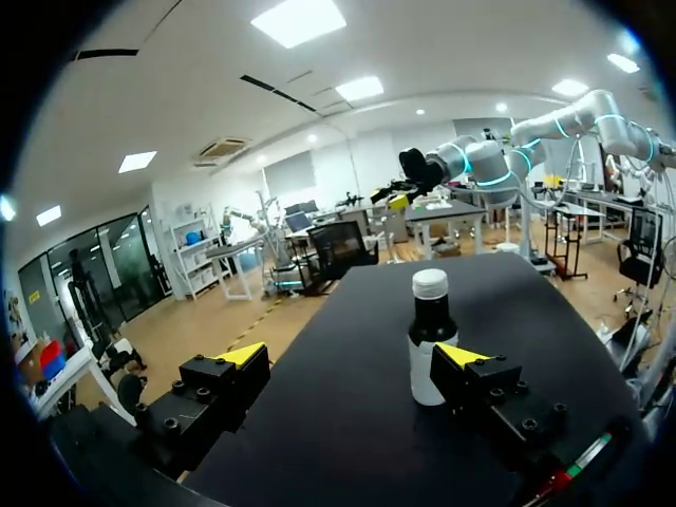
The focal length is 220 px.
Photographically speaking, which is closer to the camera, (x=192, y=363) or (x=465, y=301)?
(x=192, y=363)

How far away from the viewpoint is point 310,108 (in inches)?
108.35

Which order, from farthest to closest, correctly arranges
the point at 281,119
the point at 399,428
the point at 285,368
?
the point at 281,119
the point at 285,368
the point at 399,428

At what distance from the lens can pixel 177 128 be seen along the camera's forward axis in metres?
1.880

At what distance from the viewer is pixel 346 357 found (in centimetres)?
42.3

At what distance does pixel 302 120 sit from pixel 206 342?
3.527 metres

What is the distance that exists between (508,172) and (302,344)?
2.188 feet

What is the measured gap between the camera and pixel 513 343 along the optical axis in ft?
1.040

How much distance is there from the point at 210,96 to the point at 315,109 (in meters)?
1.668

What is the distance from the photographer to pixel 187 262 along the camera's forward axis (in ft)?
11.031

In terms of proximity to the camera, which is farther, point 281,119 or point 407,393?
point 281,119

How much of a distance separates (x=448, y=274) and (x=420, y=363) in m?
0.516

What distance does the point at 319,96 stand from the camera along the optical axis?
95.75 inches

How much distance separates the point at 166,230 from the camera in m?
3.077

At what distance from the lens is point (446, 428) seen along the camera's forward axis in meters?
0.217

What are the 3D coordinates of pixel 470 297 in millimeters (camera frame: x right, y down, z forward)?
(329, 95, 520)

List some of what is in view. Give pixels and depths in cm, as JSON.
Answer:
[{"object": "bottle", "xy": [428, 342], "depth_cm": 22.2}]

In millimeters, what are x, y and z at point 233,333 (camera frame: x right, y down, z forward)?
(-1205, 778, 2119)
